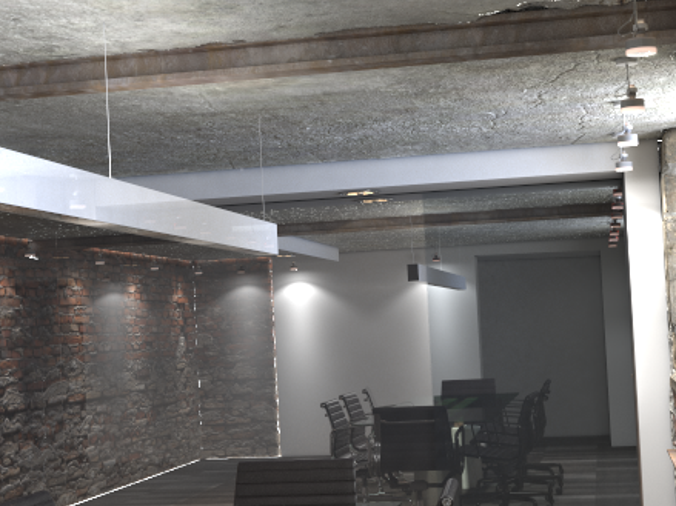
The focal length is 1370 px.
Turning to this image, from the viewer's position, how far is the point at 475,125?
221 inches

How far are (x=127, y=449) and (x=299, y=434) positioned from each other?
0.93m

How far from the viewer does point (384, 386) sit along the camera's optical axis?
273 inches

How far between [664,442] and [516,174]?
141cm

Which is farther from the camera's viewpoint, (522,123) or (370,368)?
(370,368)

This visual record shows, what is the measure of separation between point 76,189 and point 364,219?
12.9 feet

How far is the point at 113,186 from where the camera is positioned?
3.35 meters

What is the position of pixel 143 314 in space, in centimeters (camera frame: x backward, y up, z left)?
(-719, -32, 102)

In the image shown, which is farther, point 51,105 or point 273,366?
point 273,366

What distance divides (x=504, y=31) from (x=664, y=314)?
2.93 metres

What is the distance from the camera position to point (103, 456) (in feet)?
23.6

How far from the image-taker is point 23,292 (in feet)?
24.0

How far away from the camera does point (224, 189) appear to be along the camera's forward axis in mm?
6704

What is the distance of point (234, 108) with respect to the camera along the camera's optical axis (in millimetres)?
4897

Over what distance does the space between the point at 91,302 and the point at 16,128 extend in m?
2.26

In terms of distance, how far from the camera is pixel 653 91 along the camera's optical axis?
16.3 ft

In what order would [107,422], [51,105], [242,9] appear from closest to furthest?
[242,9], [51,105], [107,422]

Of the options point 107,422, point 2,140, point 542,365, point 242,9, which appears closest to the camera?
point 242,9

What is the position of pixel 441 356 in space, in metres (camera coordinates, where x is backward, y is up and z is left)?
(-6.85, -0.52, -0.52)

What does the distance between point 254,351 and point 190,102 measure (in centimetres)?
255

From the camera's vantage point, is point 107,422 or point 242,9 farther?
point 107,422

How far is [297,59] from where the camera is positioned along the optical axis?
3.80 m

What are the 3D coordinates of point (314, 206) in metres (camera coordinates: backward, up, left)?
(-7.03, 0.24, 0.12)
